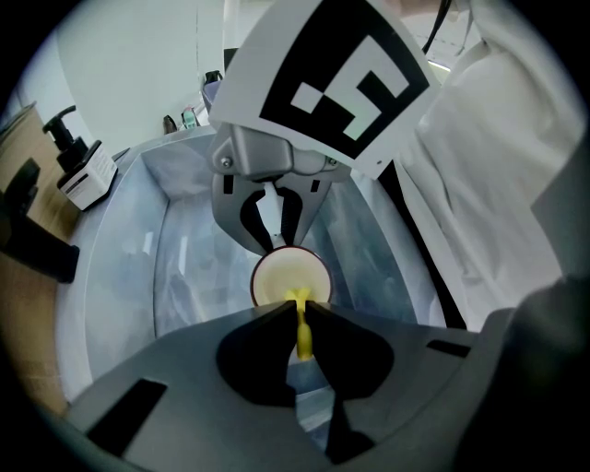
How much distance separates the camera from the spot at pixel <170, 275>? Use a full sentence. Along the camera's viewing axis, the spot at pixel <170, 275> is 19.3 centimeters out.
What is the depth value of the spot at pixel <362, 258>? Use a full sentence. The spot at pixel <362, 258> has a depth from the camera of 17.6 centimeters.
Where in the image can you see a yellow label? There isn't a yellow label in this view.
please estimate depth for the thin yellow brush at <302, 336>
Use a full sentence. The range from the camera to the thin yellow brush at <302, 336> is 6.5 centimeters.
